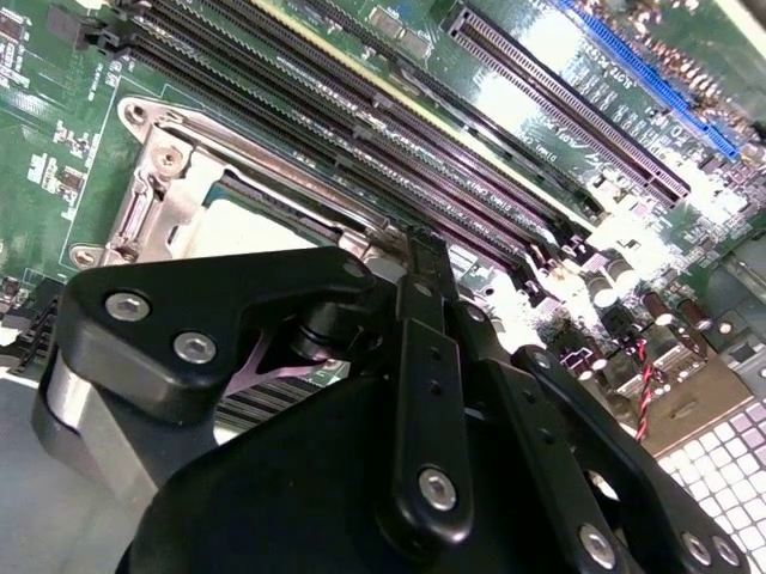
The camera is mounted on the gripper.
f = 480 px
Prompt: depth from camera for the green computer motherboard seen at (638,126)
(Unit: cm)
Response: 13.8 centimeters

